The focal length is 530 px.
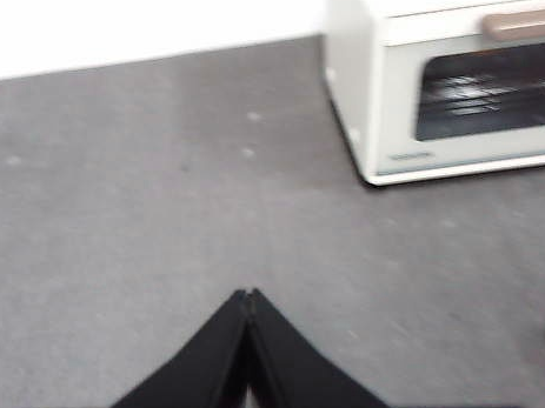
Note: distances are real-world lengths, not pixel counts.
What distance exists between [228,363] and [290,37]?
77.2 cm

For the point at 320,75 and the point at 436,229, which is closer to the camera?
the point at 436,229

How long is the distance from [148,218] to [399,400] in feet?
0.976

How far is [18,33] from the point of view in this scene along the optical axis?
2.425ft

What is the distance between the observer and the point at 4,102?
2.414 feet

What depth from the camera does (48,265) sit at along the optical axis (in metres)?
0.510

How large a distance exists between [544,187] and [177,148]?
394 mm

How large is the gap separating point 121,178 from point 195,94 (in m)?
0.179

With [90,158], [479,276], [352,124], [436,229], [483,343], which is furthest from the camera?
[90,158]

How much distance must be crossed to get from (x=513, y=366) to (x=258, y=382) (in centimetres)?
36.4

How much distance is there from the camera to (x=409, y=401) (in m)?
0.393

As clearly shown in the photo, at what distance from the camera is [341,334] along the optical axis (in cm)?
43.7

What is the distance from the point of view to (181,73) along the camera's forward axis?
75.9 cm

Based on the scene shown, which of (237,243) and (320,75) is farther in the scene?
(320,75)

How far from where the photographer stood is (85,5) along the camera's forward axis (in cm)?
73.0

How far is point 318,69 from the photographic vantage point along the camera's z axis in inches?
28.99

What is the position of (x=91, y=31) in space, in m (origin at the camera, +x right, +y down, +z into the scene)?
(-0.260, -0.249, 0.757)

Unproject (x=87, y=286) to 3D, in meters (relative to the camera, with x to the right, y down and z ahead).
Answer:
(-0.170, 0.076, 0.487)

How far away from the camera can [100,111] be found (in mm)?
702

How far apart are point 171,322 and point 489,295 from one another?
266mm

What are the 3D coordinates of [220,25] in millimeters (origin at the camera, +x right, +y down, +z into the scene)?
(-77, -265, 788)

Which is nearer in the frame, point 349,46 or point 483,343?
point 483,343

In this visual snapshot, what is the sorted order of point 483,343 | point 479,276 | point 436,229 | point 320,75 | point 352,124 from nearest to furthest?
point 483,343, point 479,276, point 436,229, point 352,124, point 320,75
